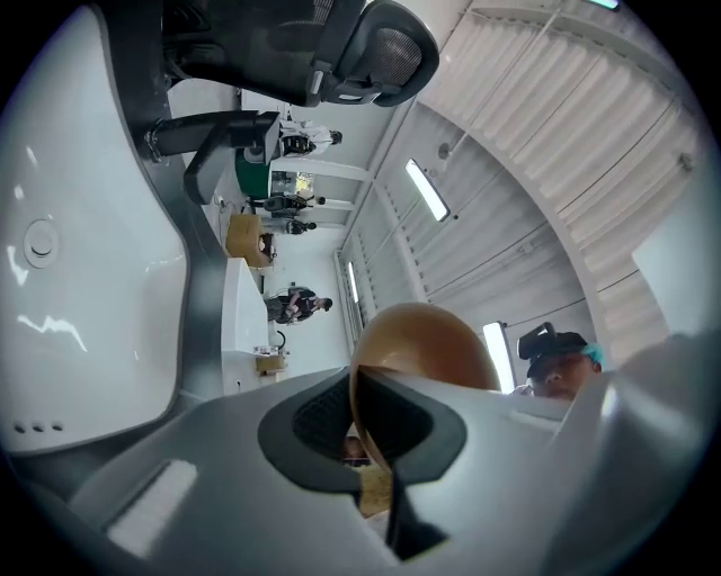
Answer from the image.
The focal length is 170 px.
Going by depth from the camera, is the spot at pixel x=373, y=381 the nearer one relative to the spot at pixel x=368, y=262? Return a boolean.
true
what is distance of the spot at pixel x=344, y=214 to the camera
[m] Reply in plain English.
4.39 meters or so.
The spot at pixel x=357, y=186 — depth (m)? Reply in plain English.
The camera is 3.77 meters from the spot at pixel x=357, y=186.
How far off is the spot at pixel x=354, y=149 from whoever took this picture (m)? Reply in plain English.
Roughly 2.92 meters.
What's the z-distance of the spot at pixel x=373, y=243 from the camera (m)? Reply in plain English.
3.94 meters, roughly.
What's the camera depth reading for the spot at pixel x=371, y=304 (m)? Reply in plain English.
About 4.11 meters from the camera.
